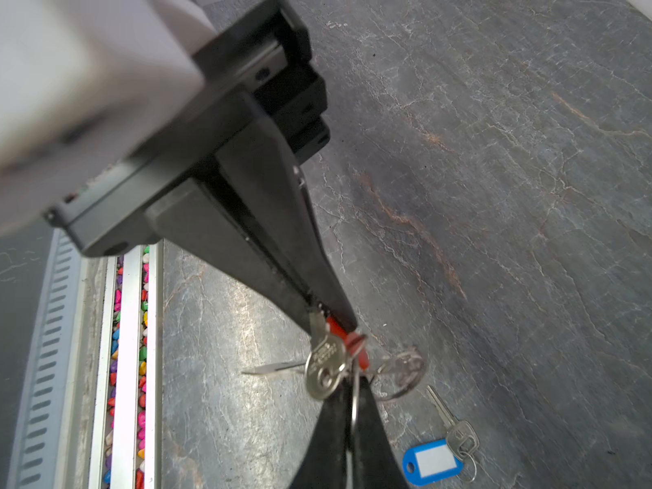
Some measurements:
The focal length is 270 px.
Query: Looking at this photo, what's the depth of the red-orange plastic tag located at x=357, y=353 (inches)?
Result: 3.9 in
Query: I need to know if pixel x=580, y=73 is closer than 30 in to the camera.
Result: yep
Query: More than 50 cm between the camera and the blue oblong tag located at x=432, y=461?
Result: nope
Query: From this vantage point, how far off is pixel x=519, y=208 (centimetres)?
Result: 27.9 cm
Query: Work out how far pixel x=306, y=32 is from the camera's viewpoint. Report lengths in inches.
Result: 3.6 in
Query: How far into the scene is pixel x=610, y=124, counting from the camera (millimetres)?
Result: 297 mm
